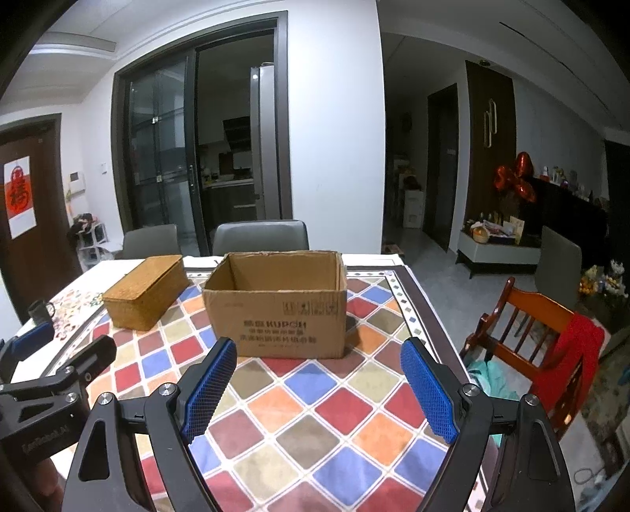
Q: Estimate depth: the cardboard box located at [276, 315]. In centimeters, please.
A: About 36.8 cm.
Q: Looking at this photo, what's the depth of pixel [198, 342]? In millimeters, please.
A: About 453 mm.
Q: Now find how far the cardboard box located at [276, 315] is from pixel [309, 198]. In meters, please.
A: About 1.239 m.
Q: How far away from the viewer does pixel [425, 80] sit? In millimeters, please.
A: About 2339 mm.
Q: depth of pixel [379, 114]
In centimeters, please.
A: About 122.4 cm.
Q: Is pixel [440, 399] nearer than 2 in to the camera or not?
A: Nope.
